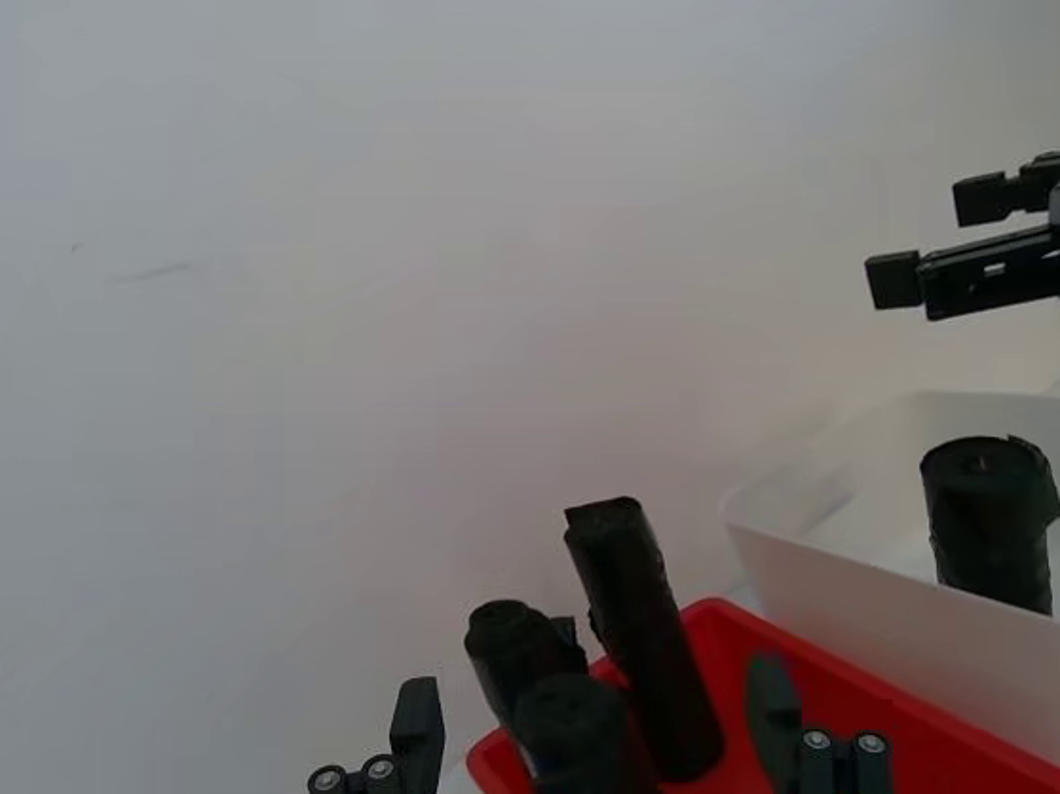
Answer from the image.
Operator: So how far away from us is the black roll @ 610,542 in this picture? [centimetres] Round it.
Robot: The black roll @ 610,542 sits about 37cm away.
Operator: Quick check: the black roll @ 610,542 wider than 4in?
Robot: no
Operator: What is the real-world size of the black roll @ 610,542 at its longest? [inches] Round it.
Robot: Somewhere around 6in.
